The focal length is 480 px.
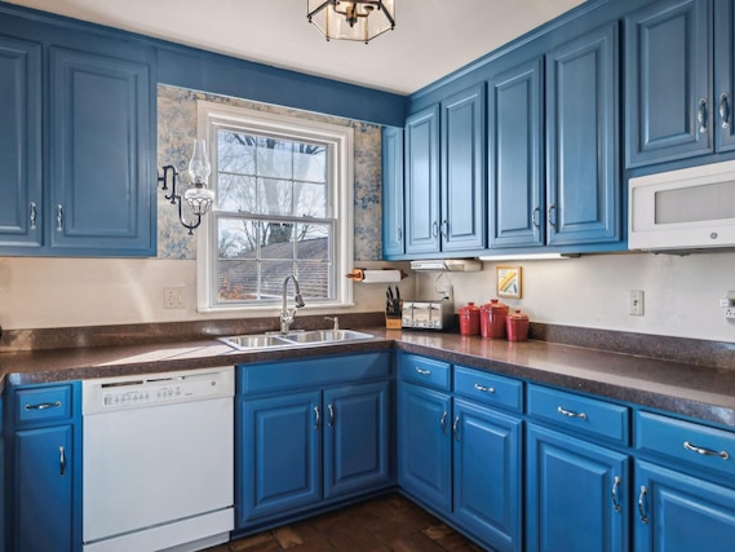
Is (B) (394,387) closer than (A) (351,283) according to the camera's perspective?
Yes

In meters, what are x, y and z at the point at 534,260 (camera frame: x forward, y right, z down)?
(2.67, 0.92, -0.09)

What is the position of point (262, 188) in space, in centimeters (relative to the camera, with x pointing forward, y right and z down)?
(302, -65, -55)

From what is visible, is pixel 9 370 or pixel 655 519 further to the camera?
pixel 9 370

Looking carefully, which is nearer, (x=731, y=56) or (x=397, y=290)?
(x=731, y=56)

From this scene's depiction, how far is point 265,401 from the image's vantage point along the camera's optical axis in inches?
90.4

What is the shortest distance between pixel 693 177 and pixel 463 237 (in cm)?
121

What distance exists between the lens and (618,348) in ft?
7.31

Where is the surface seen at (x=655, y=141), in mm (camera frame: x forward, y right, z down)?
(1788, 1069, -499)

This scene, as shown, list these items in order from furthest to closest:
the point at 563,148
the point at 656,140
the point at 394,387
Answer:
1. the point at 394,387
2. the point at 563,148
3. the point at 656,140

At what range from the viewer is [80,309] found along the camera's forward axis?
2.41m

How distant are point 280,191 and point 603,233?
6.31ft

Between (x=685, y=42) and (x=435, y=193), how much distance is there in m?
1.41

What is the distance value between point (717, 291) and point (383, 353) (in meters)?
1.54

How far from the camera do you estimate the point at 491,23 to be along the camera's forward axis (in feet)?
7.25

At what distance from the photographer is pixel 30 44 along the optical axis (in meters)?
2.05

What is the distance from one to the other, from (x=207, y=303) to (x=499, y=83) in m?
1.96

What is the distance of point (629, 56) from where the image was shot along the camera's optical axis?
6.16ft

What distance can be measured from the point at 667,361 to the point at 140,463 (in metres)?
2.23

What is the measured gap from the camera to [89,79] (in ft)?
7.11

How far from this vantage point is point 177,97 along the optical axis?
8.67ft

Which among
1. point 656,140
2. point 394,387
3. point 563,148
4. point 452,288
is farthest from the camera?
point 452,288

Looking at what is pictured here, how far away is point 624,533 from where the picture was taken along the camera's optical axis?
5.17ft
